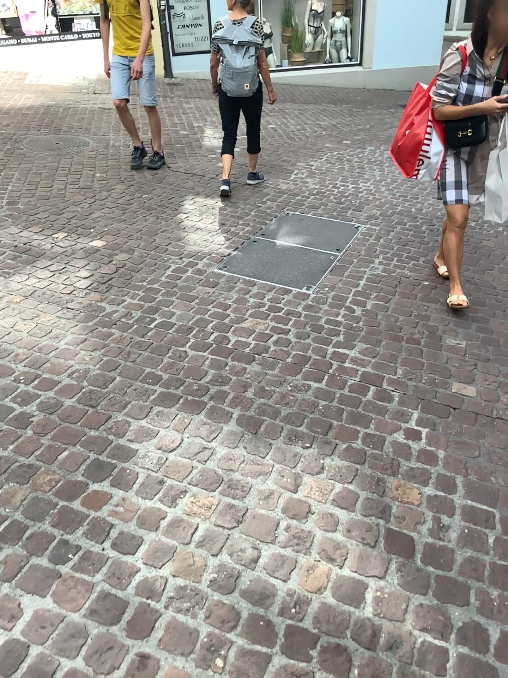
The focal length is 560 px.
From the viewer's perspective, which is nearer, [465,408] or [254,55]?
[465,408]

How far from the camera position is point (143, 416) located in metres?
2.21

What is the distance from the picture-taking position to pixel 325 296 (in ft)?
10.5

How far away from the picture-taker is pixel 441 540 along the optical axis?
176 centimetres

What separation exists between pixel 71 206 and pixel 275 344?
7.68 ft

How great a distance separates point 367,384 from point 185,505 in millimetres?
1027

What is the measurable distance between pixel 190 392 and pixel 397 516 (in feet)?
3.17

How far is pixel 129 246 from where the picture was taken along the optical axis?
366 centimetres

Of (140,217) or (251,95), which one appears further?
(251,95)

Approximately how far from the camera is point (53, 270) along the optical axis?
10.8ft

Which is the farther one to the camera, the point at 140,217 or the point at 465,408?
the point at 140,217

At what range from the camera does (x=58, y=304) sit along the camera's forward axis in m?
2.96

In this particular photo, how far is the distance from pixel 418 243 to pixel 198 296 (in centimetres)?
174

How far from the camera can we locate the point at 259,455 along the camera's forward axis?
2.06 metres

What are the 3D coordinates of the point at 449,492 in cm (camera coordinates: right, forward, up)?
(68, 193, -55)

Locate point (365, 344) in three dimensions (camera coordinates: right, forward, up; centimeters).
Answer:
(55, 277, -6)

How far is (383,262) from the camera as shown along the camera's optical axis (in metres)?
3.67

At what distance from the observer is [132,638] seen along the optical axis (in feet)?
4.76

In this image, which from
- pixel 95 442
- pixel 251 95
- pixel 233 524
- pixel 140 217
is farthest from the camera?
pixel 251 95

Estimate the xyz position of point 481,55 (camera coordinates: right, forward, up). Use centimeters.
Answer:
(113, 278, 136)

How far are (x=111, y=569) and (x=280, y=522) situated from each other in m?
0.53

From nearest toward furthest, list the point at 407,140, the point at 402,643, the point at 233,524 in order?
the point at 402,643 → the point at 233,524 → the point at 407,140

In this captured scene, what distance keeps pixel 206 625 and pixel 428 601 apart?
0.62 meters
